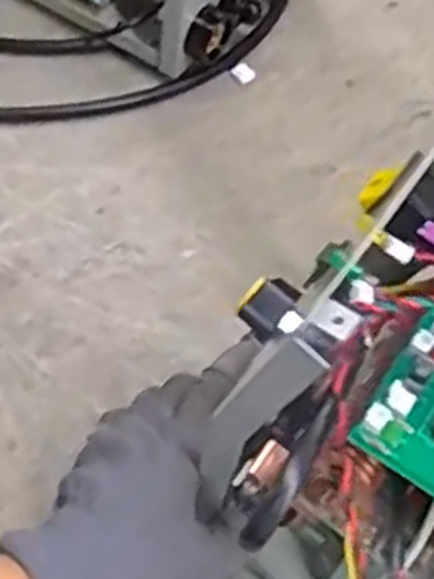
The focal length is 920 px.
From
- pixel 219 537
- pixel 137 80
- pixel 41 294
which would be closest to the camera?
pixel 219 537

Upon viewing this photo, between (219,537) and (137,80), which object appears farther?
(137,80)

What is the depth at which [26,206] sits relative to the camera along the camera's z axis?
23.18 inches

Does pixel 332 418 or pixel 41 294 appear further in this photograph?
pixel 41 294

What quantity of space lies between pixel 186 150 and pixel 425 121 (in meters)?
0.173

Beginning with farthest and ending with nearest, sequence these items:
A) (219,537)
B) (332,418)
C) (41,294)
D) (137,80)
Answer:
(137,80)
(41,294)
(219,537)
(332,418)

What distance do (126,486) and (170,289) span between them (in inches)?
6.69

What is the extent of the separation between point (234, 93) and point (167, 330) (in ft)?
0.629

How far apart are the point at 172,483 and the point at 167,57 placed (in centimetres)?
30.8

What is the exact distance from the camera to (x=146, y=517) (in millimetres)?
426

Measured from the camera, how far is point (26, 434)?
0.519 m

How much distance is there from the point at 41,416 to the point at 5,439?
0.077 feet

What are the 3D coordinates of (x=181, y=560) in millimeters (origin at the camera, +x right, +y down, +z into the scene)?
(-16, 117, 423)

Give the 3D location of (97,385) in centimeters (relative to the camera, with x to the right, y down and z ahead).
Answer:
(-7.0, 5.5, 53.9)

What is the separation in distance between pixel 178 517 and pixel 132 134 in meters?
0.289

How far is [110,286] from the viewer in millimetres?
568

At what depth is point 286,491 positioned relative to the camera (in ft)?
1.072

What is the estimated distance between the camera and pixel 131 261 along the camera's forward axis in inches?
22.77

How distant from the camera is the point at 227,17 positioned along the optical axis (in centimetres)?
62.5

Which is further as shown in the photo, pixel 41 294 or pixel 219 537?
pixel 41 294

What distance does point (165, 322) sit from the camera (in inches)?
22.25

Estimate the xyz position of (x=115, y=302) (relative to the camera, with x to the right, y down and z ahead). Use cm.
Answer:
(-6.3, 0.7, 56.4)

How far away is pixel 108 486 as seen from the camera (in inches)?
16.91
